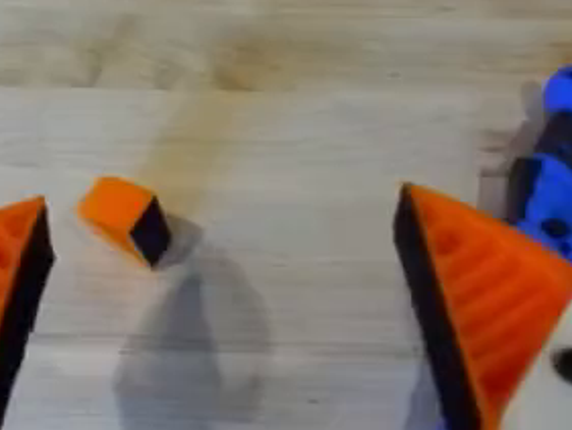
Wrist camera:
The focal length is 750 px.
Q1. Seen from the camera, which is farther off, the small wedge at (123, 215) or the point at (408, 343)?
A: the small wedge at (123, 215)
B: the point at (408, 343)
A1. B

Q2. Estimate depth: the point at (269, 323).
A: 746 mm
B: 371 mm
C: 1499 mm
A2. B

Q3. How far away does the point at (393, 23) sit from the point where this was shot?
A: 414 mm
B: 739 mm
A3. A

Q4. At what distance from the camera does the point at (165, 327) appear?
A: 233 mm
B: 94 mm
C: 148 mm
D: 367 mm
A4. D

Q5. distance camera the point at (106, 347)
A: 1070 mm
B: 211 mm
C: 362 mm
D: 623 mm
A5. C

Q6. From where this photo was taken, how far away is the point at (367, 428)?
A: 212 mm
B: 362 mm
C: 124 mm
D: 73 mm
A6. B

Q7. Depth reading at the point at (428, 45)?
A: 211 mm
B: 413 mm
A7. B

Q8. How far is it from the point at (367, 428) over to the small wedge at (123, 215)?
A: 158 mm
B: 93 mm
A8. A

